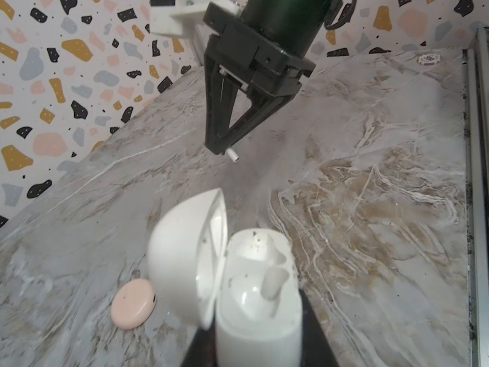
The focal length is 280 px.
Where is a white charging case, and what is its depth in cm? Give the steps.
Pixel: (227, 279)
Edge pixels: (198, 326), (290, 248)
Size in the image = √((290 − 198)² + (326 − 248)²) = 121 px
Physical size ≈ 2.9 cm
Distance = focal length × physical size / size in the image = 280 × 2.9 / 121 = 6.7 cm
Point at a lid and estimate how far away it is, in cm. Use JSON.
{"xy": [185, 253], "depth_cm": 7.0}
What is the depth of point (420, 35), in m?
0.629
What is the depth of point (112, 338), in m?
0.301
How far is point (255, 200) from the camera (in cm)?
39.1
